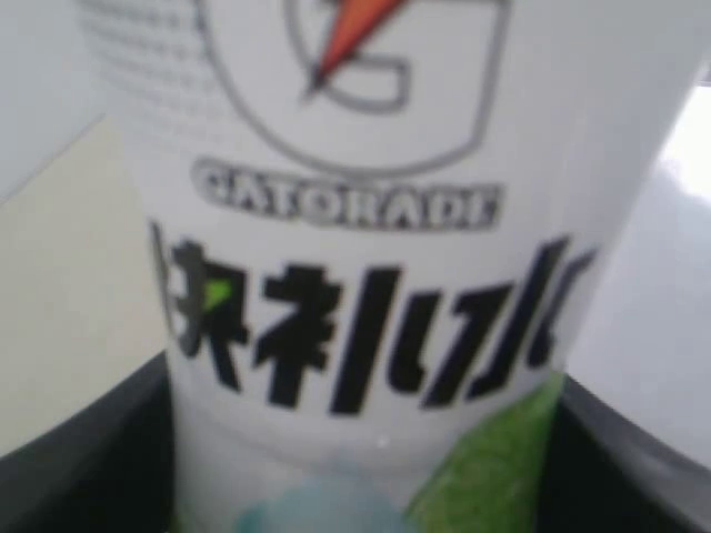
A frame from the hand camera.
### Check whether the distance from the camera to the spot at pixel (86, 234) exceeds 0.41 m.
no

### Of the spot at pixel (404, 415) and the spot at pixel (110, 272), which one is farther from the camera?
the spot at pixel (110, 272)

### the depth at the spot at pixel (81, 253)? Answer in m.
approximately 0.269 m

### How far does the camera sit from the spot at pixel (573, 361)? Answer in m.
approximately 0.154 m

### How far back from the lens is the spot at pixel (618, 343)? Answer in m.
approximately 0.154 m

